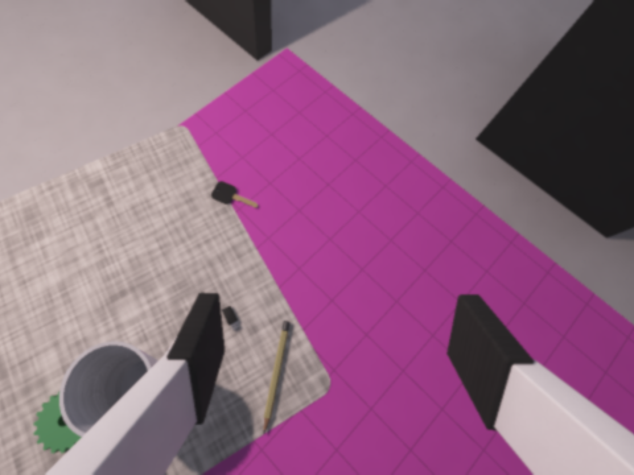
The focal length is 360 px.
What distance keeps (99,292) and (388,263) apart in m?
0.323

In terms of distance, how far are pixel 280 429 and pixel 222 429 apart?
0.056 metres

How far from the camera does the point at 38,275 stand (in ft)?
1.217

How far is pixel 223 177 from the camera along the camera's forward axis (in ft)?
1.429

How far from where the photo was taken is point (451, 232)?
441 millimetres

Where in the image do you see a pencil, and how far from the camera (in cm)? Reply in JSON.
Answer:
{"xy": [276, 374], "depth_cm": 35.8}

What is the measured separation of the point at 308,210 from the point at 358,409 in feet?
0.732

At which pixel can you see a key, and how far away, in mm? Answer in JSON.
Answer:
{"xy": [229, 194], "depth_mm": 424}

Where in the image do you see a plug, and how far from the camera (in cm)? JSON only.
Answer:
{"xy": [230, 317], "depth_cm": 37.3}

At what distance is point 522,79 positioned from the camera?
1.425 m

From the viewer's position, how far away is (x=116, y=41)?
1307 millimetres

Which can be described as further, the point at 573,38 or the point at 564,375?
the point at 573,38

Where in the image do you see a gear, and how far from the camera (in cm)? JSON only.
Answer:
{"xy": [54, 428], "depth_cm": 30.7}

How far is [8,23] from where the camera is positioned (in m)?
1.289

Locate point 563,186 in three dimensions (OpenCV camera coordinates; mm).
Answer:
(773, -161, 1192)

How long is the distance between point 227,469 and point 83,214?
317 millimetres

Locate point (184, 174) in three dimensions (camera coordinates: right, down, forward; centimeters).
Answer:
(-16.5, -7.7, 43.1)

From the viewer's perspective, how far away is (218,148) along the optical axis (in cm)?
44.9

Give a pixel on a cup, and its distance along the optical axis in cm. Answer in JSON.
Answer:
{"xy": [99, 381], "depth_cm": 30.7}

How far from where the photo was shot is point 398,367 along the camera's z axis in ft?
1.248
